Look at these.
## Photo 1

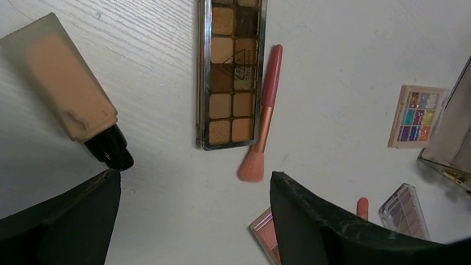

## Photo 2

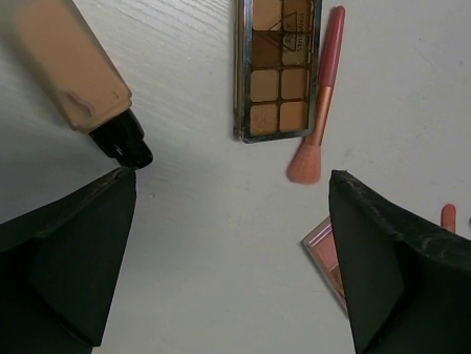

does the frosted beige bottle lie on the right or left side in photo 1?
left

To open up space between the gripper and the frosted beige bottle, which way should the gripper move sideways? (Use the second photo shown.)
right

